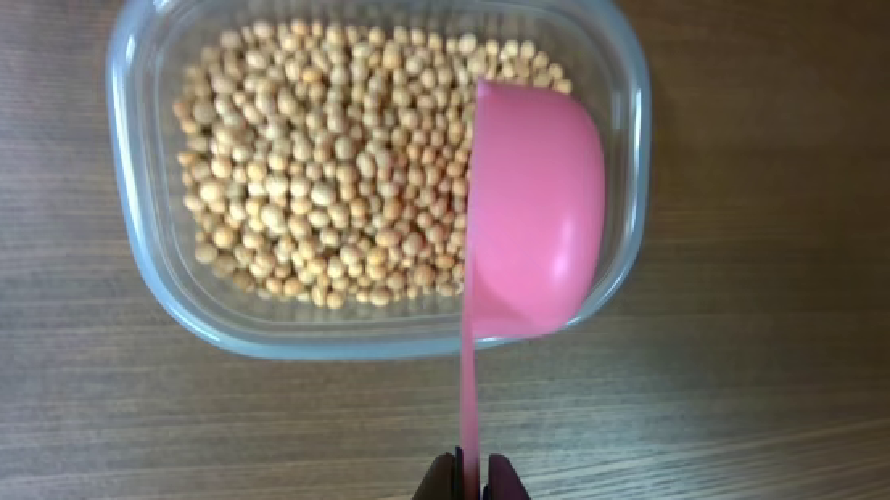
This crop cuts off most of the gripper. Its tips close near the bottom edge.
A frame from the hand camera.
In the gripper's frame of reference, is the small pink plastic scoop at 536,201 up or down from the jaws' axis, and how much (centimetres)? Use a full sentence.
The TCP, moving up or down in gripper coordinates to center on the small pink plastic scoop at 536,201, needs to go 4.1 centimeters up.

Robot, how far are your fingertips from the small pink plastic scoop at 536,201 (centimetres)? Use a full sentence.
The small pink plastic scoop at 536,201 is located 5.9 centimeters from the end effector's fingertips.

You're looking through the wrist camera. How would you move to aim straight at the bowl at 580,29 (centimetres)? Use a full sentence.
Lining up the fingers on the bowl at 580,29 means moving them 3.5 centimeters right and 7.8 centimeters up.

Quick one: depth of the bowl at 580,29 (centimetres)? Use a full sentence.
From the viewpoint of this photo, the bowl at 580,29 is 17.1 centimeters away.

